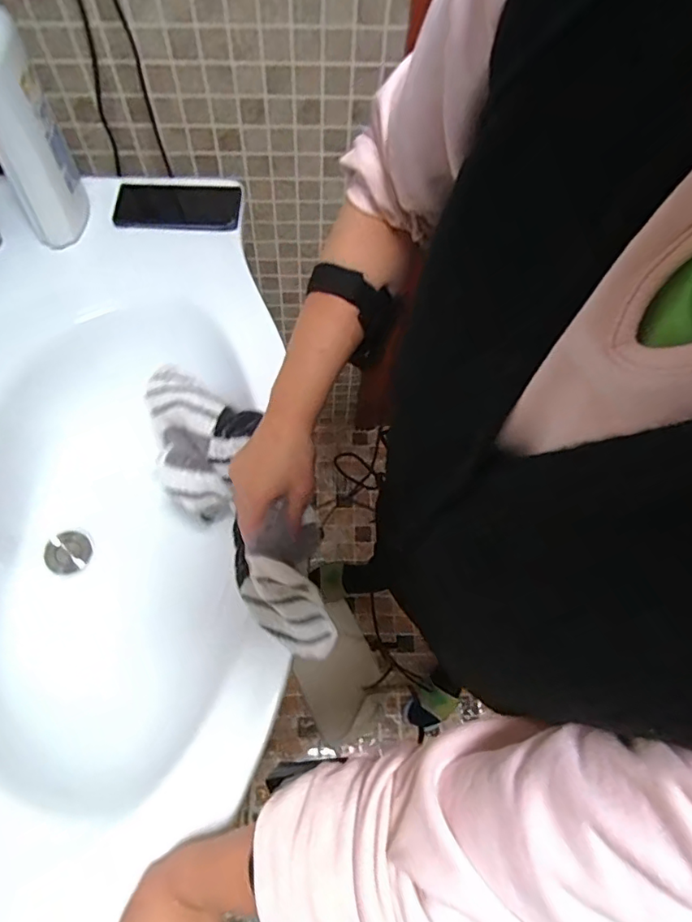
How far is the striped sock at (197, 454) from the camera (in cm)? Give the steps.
Endpoints: (199, 382), (200, 522)
Physical span ≈ 14.5 cm
Span in pixels = √((200 − 199)² + (522 − 382)²) = 140 px
Focal length ≈ 530 px
Depth = focal length × physical span / span in pixels = 530 × 14.5 / 140 = 54.9 cm
